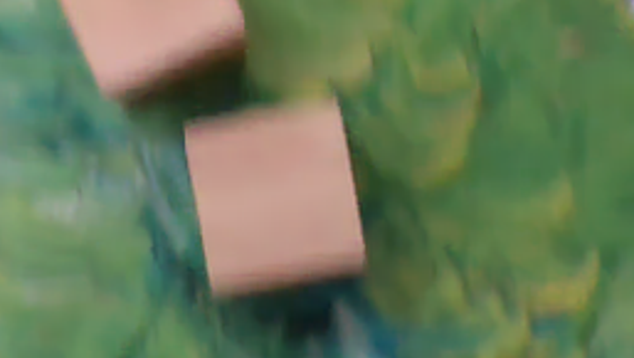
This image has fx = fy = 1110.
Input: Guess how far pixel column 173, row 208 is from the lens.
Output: Roughly 46.9 centimetres
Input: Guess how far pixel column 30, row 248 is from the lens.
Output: Roughly 46.3 centimetres
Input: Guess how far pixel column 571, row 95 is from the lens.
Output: Roughly 48.5 centimetres
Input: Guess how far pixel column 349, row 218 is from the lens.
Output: Roughly 41.8 centimetres
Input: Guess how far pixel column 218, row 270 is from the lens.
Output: Roughly 41.7 centimetres
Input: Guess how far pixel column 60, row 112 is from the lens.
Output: Roughly 46.5 centimetres
